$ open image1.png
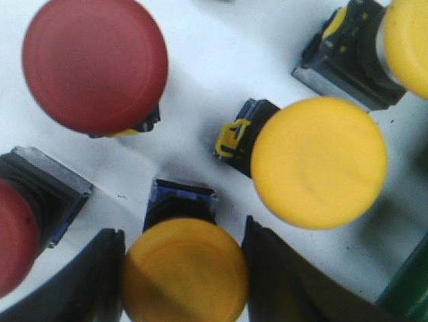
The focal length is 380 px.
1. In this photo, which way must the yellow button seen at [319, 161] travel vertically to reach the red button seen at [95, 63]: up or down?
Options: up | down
up
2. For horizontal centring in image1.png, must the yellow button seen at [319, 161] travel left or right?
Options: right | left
left
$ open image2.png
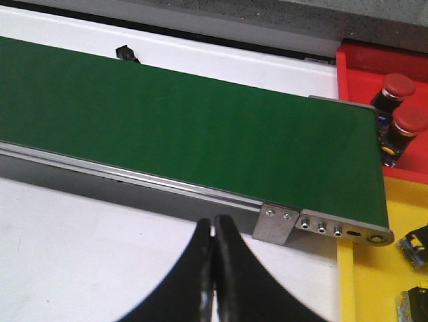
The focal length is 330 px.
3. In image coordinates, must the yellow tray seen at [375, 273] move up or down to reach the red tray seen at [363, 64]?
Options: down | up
up
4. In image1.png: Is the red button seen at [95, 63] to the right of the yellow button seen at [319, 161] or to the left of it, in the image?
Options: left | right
left
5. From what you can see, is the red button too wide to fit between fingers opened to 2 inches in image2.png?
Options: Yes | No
No
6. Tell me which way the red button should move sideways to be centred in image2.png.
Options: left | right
left
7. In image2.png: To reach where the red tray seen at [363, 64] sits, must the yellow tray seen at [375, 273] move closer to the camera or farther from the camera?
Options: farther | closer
farther
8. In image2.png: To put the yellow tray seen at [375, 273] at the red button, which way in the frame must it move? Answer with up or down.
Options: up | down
up
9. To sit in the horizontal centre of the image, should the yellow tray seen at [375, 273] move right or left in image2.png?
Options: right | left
left
